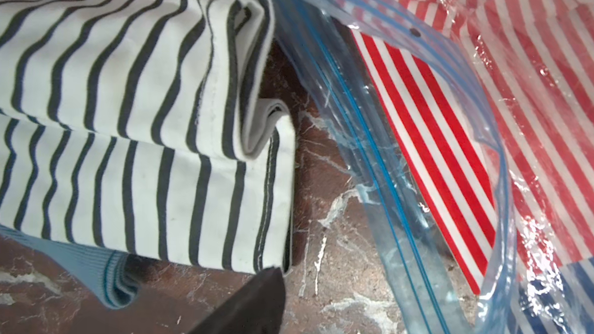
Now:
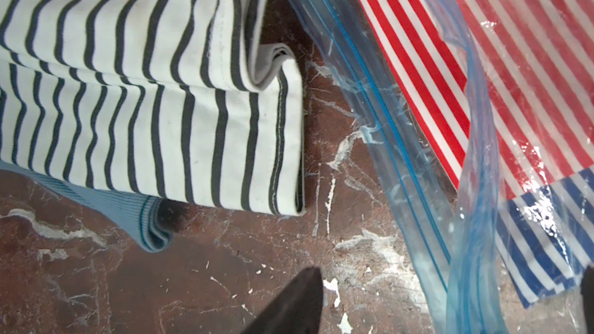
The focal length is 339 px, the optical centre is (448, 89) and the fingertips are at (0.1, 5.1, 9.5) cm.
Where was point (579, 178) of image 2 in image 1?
[588, 264]
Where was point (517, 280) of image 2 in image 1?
out of view
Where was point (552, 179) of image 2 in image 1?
[560, 263]
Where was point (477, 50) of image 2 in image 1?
[501, 143]
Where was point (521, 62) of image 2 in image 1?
[535, 142]
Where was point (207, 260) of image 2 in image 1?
[179, 315]
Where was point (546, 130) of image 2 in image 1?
[556, 213]
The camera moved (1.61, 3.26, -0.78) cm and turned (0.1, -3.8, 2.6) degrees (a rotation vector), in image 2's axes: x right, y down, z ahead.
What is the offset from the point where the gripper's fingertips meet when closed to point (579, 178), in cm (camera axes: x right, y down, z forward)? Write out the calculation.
Match in image 1: (588, 264)
Lens distortion: small
Without the rotation = (588, 264) rotated by (-0.1, 3.8, -2.6) degrees = (623, 263)
Disparity in y = 263 - 178 = 85 px
Pixels from centre = 263 - 89 = 174 px
Depth = (focal length × move down - pixels from centre × move ahead) / disparity = (339 × 3.26 - 174 × (-0.78)) / 85 = (1105.14 - (-135.72)) / 85 = 1240.86 / 85 = 14.6 cm
Right of the camera ≈ 5.7 cm
Down from the camera ≈ 3.6 cm
Offset = (right, down, depth) - fingertips = (5.7, 3.6, 14.6) - (0.1, 5.1, 9.5) = (5.6, -1.5, 5.1) cm
If I closed now, would that point be between the fingertips? no
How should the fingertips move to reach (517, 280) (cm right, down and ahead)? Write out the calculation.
Match in image 1: out of view, so can't triangulate
Depth by eye ≈ 15.5 cm
Right of the camera ≈ 3.2 cm
Down from the camera ≈ 8.1 cm
Offset = (right, down, depth) - fingertips = (3.2, 8.1, 15.5) - (0.1, 5.1, 9.5) = (3.1, 3.0, 6.0) cm
If I closed now, would that point be between the fingertips? no
